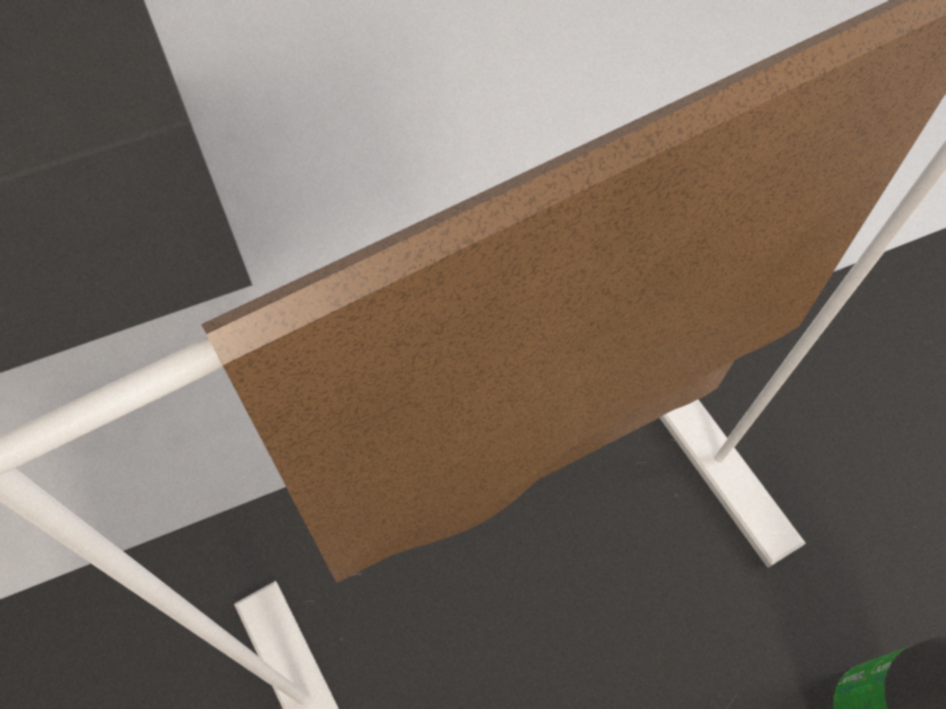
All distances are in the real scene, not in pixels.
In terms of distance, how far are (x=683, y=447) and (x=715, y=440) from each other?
24 millimetres

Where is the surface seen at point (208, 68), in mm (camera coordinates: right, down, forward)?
(-464, -502, 1630)

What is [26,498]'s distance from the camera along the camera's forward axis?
19.9 cm

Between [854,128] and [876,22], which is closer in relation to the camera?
[876,22]

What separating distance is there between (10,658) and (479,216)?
0.559 metres

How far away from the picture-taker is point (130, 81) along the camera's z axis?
1.118 meters

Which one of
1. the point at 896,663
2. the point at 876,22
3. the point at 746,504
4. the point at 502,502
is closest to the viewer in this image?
the point at 876,22

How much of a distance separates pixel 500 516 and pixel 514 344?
415 millimetres

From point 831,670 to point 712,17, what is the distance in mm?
1381

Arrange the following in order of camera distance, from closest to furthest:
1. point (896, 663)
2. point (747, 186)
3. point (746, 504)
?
1. point (747, 186)
2. point (896, 663)
3. point (746, 504)

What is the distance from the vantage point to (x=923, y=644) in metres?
0.489

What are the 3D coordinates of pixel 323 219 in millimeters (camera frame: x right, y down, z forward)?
(-240, -218, 1494)

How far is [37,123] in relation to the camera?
1.088 m

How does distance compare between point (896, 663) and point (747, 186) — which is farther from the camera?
point (896, 663)

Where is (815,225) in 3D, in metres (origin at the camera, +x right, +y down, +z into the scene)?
(0.117, -0.044, 0.316)

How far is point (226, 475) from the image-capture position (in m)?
1.303

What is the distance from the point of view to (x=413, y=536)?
445 mm

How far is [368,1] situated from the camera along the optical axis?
170.7 cm

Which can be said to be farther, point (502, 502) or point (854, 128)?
point (502, 502)

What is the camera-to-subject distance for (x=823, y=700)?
0.589 m

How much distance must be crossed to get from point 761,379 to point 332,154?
40.16 inches

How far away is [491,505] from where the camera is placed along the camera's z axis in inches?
17.88

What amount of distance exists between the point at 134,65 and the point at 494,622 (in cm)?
84.7
